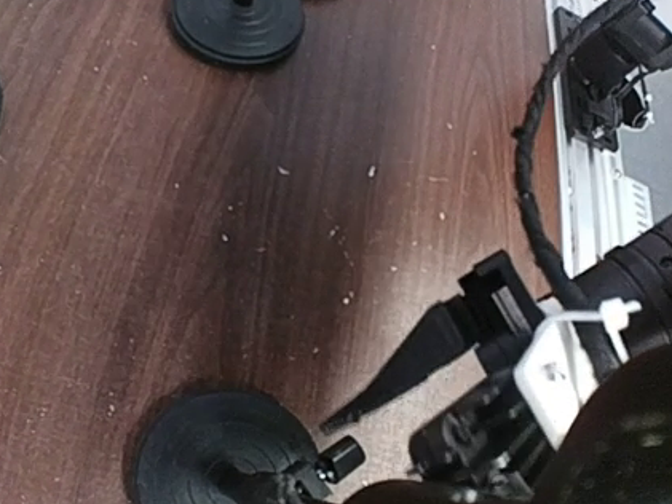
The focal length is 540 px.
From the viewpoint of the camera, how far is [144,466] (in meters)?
0.272

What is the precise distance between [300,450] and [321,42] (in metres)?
0.321

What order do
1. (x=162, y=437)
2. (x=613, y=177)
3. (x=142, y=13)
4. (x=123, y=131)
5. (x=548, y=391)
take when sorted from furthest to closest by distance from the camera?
(x=613, y=177), (x=142, y=13), (x=123, y=131), (x=162, y=437), (x=548, y=391)

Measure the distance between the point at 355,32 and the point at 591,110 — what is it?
260 millimetres

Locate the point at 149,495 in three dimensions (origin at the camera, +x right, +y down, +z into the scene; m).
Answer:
(-0.105, 0.134, 0.266)

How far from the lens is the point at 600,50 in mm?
481

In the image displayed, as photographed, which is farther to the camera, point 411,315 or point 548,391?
point 411,315

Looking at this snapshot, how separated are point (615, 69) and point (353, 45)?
279 mm

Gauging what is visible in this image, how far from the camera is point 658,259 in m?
0.172

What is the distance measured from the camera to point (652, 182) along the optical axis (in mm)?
518

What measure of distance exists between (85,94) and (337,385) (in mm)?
267

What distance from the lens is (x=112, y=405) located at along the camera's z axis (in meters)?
0.291

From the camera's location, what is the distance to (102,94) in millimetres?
351

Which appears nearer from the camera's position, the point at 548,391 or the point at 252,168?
the point at 548,391

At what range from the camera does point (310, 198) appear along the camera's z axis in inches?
14.89

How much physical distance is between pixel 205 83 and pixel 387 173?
6.08 inches

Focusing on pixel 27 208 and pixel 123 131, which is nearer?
pixel 27 208

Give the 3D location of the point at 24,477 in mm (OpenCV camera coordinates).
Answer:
(-181, 131, 259)

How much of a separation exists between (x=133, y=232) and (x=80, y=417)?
12.0 centimetres

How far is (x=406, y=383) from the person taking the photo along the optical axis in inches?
7.54

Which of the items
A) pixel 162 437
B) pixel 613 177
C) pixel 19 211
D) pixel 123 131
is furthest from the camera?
pixel 613 177

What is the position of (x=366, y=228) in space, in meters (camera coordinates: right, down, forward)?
(0.022, -0.017, 0.385)

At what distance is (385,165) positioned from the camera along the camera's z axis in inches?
16.10
